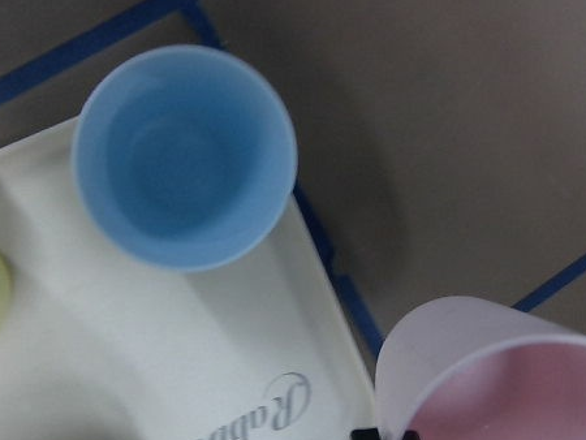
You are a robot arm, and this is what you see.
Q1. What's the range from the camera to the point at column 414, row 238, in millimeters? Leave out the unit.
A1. 348

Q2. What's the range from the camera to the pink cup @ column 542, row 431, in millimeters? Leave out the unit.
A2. 192

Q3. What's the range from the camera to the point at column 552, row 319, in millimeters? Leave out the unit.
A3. 378

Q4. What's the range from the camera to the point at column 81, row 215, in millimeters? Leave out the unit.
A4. 294

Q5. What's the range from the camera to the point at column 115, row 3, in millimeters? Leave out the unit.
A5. 299

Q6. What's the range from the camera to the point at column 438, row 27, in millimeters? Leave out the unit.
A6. 342

